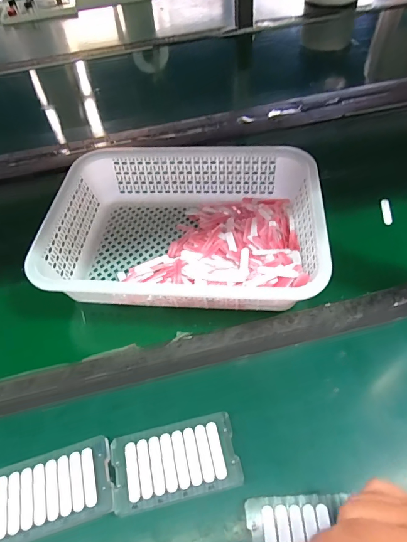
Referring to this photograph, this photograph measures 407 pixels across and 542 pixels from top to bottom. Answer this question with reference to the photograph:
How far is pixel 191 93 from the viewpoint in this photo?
5.063 feet

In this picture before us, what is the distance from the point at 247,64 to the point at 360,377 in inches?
41.55

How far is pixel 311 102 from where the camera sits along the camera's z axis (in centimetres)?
76.3

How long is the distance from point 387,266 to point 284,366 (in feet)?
0.728

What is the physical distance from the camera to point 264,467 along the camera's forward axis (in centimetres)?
36.2

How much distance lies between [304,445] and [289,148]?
39.0 centimetres

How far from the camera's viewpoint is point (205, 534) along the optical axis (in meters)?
0.334

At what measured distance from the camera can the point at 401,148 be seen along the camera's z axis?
668 millimetres

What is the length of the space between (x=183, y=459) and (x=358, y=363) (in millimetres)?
220

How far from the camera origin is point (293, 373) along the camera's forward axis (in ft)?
1.369

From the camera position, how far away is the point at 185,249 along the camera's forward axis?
540 mm

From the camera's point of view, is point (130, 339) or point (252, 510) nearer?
point (252, 510)

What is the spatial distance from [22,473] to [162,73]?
1583 millimetres

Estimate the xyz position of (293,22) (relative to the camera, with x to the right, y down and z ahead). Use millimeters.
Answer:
(251, -697, 1037)

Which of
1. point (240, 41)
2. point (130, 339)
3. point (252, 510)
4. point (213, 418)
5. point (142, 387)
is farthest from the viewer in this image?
point (240, 41)

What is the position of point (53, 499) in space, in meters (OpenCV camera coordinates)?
(-0.141, 0.216, 0.349)

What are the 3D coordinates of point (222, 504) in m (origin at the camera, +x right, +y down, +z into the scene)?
(0.018, 0.217, 0.343)

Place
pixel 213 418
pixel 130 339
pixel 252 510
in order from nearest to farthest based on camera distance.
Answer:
pixel 252 510 < pixel 213 418 < pixel 130 339

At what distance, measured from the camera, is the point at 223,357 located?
0.439 m

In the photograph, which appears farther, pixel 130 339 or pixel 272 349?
pixel 130 339

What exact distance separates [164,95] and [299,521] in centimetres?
166.4

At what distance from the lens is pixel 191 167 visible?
0.578 m
